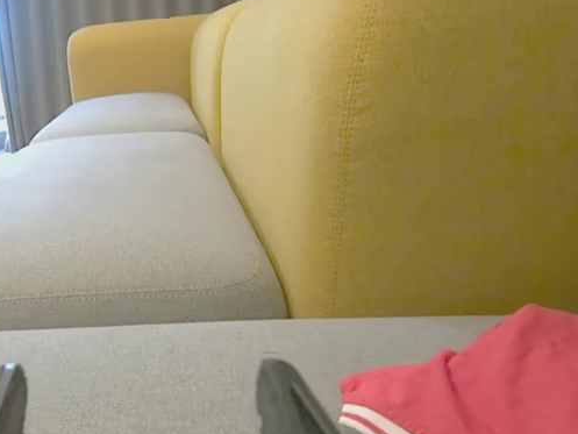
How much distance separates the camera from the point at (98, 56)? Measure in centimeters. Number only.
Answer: 282.9
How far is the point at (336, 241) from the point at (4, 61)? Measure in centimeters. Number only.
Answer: 352.3
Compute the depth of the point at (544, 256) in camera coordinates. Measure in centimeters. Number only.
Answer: 65.9
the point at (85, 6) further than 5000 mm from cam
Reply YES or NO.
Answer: NO.
